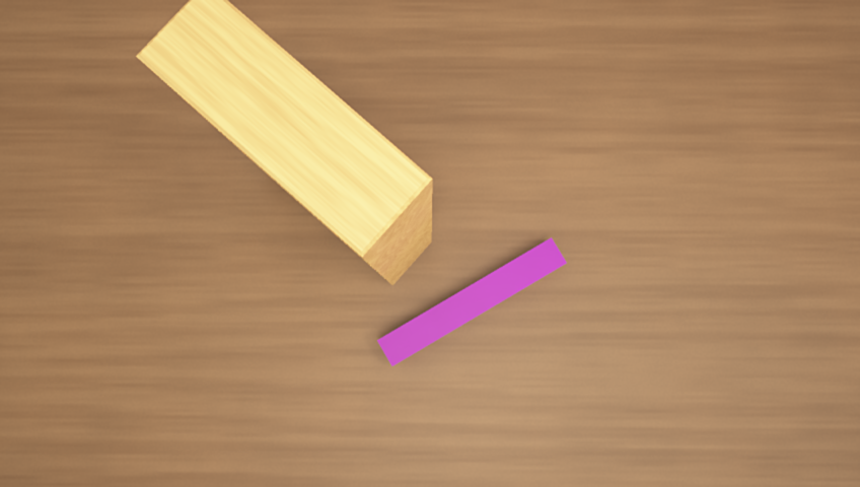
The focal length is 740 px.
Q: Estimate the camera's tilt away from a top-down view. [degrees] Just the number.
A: 6
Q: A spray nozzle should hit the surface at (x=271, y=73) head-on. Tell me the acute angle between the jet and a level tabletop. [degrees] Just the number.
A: 90
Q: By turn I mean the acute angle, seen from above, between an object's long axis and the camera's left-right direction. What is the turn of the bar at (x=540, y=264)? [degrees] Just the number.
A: 30
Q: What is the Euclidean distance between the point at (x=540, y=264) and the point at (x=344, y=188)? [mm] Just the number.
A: 129
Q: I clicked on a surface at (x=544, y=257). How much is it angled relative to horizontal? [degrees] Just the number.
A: 0
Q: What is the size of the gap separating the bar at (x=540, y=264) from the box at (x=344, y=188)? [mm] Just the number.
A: 15
